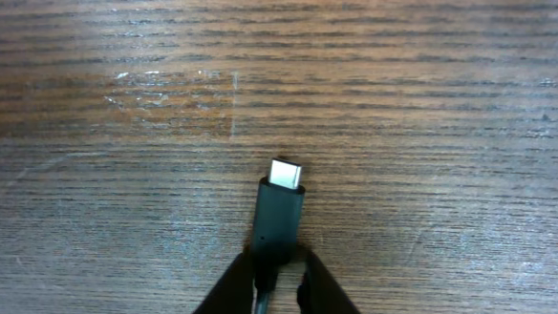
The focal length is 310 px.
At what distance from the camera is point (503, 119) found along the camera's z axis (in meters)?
0.075

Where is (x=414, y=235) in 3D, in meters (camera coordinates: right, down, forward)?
(0.039, 0.022, 0.089)

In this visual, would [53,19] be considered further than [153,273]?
No

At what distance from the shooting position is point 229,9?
0.228ft

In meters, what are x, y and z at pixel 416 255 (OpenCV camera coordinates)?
(0.040, 0.029, 0.091)

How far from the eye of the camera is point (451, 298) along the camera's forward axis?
9.7 centimetres

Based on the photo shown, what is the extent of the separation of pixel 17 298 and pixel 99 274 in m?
0.036

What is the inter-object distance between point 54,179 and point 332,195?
8.0 cm

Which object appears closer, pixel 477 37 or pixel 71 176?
pixel 477 37

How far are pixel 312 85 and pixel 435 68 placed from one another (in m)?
0.028

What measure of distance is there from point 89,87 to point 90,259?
57 mm

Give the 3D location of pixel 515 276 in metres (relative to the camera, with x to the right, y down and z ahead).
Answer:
(0.070, 0.036, 0.092)

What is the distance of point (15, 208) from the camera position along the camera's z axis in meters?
0.095

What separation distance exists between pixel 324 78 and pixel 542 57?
49 millimetres

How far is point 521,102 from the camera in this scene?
73 millimetres

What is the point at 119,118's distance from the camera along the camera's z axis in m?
0.081

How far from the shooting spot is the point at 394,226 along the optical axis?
0.088 m

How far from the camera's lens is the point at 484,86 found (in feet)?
0.237

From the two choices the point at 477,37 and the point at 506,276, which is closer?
the point at 477,37

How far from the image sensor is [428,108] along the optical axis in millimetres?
75

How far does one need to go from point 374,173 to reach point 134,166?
0.066 meters
